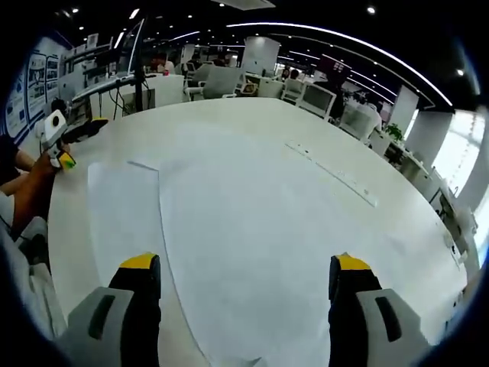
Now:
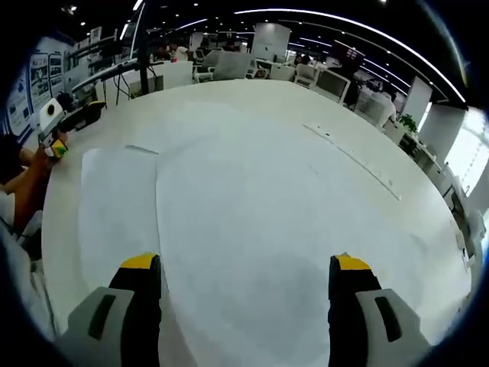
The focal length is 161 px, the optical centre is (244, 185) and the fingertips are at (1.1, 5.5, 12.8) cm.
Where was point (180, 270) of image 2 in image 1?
[186, 275]
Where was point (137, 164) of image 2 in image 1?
[141, 179]
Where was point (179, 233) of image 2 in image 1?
[183, 243]
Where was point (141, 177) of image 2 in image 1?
[145, 192]
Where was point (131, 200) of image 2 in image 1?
[138, 212]
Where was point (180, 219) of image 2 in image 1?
[183, 230]
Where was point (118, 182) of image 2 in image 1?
[123, 195]
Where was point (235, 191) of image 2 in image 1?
[228, 203]
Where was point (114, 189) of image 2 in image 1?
[121, 201]
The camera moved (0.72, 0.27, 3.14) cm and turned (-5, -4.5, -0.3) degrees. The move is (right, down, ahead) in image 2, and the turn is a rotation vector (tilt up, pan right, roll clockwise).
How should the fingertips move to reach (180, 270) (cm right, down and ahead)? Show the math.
Match in image 1: (186, 275)
Lens distortion: large, but it mostly cancels out here
Without the rotation = (186, 275) rotated by (5, 4.5, 0.3) degrees = (202, 255)
Disparity in x = 202 - 180 = 22 px
Pixels from centre = 202 - 244 = -42 px
Depth = (focal length * move right - pixels from centre * move ahead) / disparity = (161 * 0.72 - (-42) * 3.14) / 22 = (115.92 - (-131.88)) / 22 = 247.8 / 22 = 11.3 cm
Right of the camera ~ -5.4 cm
Down from the camera ~ 7.0 cm
From the fingertips = (right, down, depth) - fingertips = (-5.4, 7.0, 11.3) - (1.1, 5.5, 12.8) = (-6.5, 1.5, -1.5) cm
Is that point where the fingertips would close? no
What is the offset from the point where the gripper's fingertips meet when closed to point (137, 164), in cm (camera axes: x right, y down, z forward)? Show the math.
Match in image 1: (141, 179)
Lens distortion: large, but it mostly cancels out here
Without the rotation = (141, 179) rotated by (5, 4.5, 0.3) degrees = (157, 165)
Disparity in x = 157 - 137 = 20 px
Pixels from centre = 157 - 244 = -87 px
Depth = (focal length * move right - pixels from centre * move ahead) / disparity = (161 * 0.72 - (-87) * 3.14) / 20 = (115.92 - (-273.18)) / 20 = 389.1 / 20 = 19.5 cm
Right of the camera ~ -15.5 cm
Down from the camera ~ -3.1 cm
From the fingertips = (right, down, depth) - fingertips = (-15.5, -3.1, 19.5) - (1.1, 5.5, 12.8) = (-16.6, -8.6, 6.7) cm
Is that point where the fingertips would close? no
